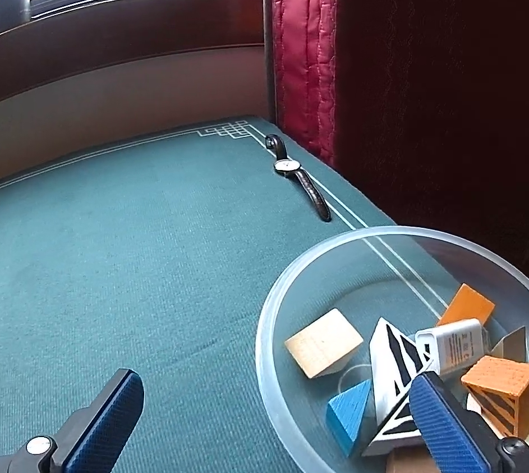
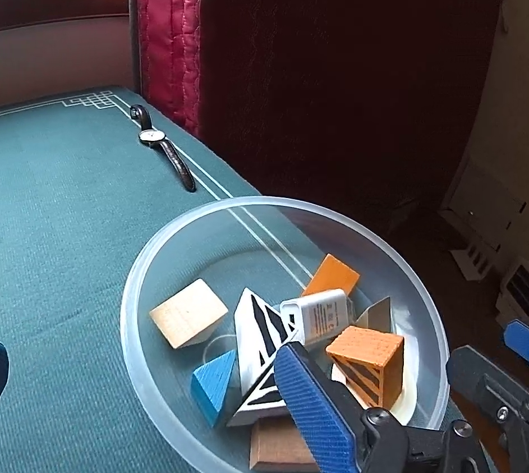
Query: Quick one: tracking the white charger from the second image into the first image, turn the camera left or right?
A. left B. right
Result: B
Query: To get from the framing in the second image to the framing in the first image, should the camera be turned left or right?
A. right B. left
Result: B
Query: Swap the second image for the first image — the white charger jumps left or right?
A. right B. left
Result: A
